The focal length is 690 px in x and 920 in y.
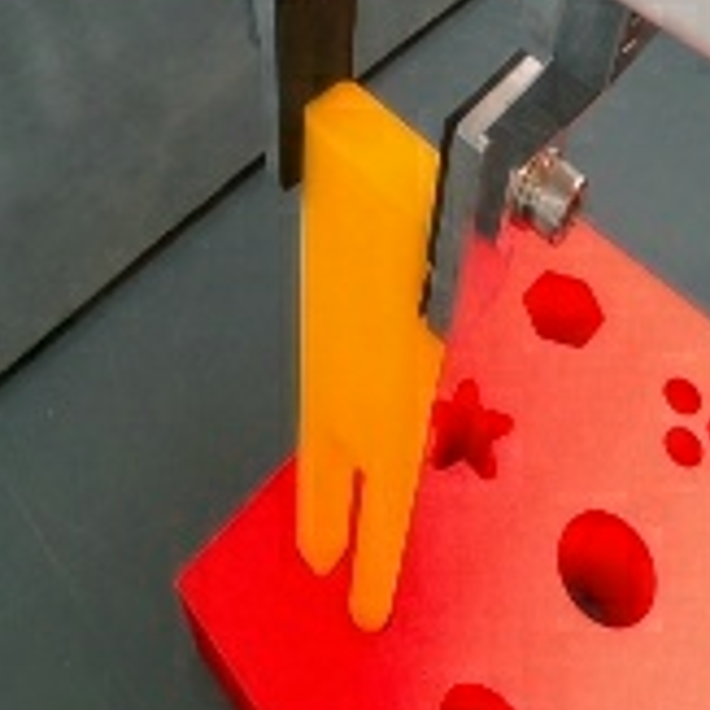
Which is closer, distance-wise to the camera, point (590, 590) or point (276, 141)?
point (276, 141)

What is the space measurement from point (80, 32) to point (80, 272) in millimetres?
99

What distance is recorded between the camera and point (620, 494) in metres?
0.273

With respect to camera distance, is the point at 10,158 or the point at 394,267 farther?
the point at 10,158

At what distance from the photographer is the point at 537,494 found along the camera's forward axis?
27.2cm

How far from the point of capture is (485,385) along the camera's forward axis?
0.297 meters

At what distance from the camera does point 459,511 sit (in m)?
0.268

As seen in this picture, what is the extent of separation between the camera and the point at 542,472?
0.908 feet

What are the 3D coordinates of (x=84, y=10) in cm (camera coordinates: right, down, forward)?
(-14.9, -14.3, 37.1)

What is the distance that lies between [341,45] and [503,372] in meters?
0.174

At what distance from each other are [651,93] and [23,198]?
412 millimetres

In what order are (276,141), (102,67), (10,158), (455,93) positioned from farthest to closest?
1. (455,93)
2. (102,67)
3. (10,158)
4. (276,141)

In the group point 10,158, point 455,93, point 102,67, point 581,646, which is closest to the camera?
point 581,646

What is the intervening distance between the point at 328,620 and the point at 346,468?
5.3 centimetres

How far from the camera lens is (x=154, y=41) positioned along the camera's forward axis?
1.290 feet

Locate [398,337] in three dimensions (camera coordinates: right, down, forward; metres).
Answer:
(0.010, -0.003, 0.159)

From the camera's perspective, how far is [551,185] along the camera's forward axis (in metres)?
0.111

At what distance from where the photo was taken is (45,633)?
0.292m

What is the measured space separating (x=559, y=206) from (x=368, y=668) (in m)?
0.166

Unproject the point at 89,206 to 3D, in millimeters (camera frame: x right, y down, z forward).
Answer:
(-147, -62, 373)

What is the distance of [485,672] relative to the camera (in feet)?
0.783

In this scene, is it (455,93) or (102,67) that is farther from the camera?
(455,93)

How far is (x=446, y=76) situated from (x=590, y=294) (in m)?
0.212
